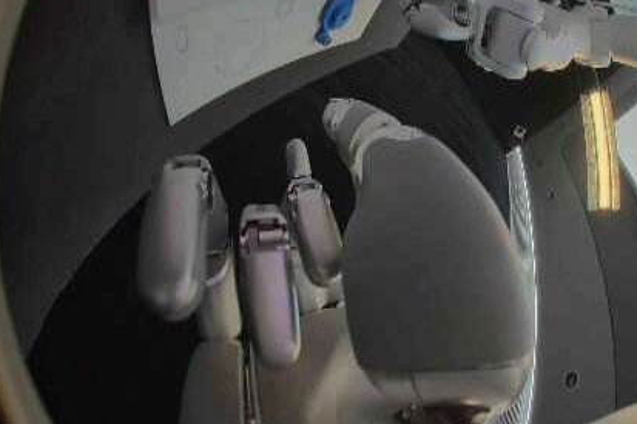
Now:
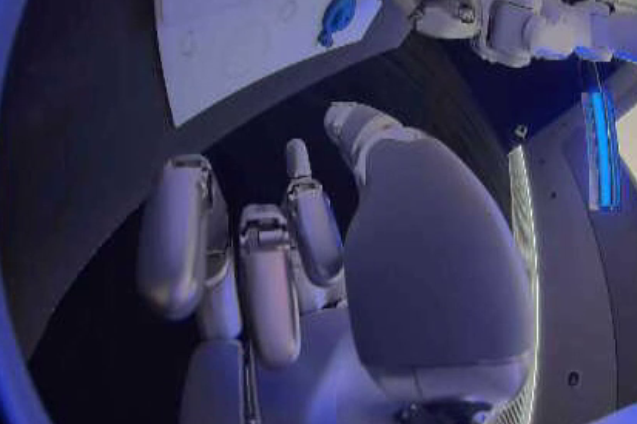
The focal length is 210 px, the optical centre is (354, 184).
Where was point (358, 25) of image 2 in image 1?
[356, 24]
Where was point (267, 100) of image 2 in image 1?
[264, 99]
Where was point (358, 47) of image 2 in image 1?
[356, 46]
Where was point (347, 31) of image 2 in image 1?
[345, 29]
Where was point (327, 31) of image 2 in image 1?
[325, 29]
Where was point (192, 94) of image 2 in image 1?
[187, 92]
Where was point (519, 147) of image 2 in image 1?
[517, 148]
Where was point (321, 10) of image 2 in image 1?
[319, 7]
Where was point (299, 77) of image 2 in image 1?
[297, 76]
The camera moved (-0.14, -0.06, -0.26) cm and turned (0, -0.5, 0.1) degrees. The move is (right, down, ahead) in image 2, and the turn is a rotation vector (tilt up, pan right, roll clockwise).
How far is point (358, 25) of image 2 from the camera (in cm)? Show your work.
Match in image 1: (356, 24)
Lens distortion: too large to triangulate
Depth by eye ≈ 36.9 cm
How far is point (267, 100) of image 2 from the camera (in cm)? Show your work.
Match in image 1: (264, 99)
Lens distortion: too large to triangulate
Depth by eye ≈ 32.6 cm
